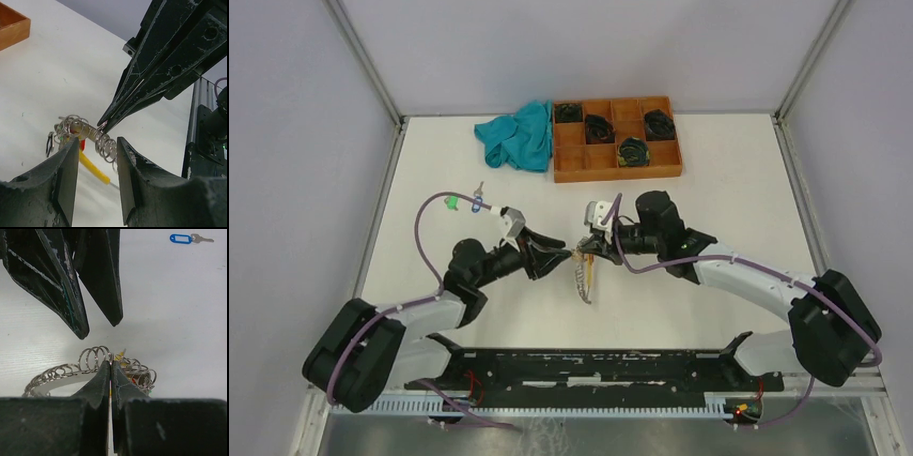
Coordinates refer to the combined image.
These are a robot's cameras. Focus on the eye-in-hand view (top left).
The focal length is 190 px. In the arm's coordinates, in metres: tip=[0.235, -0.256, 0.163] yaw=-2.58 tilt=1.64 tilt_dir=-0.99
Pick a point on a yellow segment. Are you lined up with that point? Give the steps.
Yellow segment: pixel (96, 169)
Spot straight below the gripper: (63, 206)
Gap right in the image ≈ 0.033 m
Gap up in the image ≈ 0.035 m
Image right, in the arm's axes = (cos(yaw), sin(yaw)) = (cos(-2.58), sin(-2.58)) = (-0.846, -0.533)
Image up, in the arm's axes = (-sin(yaw), cos(yaw)) = (0.533, -0.846)
Move = gap right × image right + gap up × image up = 0.033 × (-0.846, -0.533) + 0.035 × (0.533, -0.846) = (-0.009, -0.047) m
New position = tip + move = (0.235, -0.256) + (-0.009, -0.047) = (0.226, -0.303) m
Distance to move = √((-0.009)² + (-0.047)²) = 0.048 m
Lined up (within 0.02 m)? 0.048 ≥ 0.02, so no
